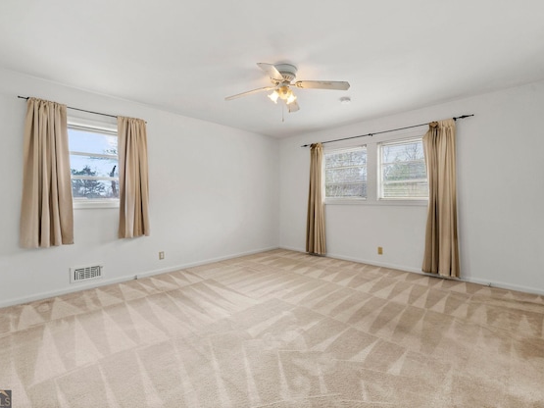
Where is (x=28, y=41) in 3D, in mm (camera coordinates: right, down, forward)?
(-2201, -1469, 2162)

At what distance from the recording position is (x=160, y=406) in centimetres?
143

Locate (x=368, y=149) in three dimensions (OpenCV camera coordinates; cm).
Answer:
(174, -100, 464)

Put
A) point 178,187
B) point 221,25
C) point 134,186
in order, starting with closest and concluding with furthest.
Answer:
point 221,25 < point 134,186 < point 178,187

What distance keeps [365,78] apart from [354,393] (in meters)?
3.06

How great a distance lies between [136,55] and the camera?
7.92ft

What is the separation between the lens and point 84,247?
3.21 metres

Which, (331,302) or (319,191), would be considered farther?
(319,191)

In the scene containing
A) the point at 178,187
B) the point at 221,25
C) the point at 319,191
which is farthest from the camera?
the point at 319,191

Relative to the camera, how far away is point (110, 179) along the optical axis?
137 inches

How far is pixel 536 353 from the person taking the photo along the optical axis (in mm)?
2011

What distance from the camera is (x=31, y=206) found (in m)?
2.73

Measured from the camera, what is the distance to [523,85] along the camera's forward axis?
10.7ft

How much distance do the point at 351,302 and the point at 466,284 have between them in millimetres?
1836

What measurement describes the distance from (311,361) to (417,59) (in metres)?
2.95

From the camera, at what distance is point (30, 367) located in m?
1.73

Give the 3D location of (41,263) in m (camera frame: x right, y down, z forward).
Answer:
(-2.76, 0.70, 2.89)

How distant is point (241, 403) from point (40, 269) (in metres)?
2.98

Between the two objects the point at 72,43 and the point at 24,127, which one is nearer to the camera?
the point at 72,43

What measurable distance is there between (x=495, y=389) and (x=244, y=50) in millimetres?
3172

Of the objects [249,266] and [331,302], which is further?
[249,266]

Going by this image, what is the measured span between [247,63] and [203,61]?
45 centimetres

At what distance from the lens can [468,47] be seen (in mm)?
2400
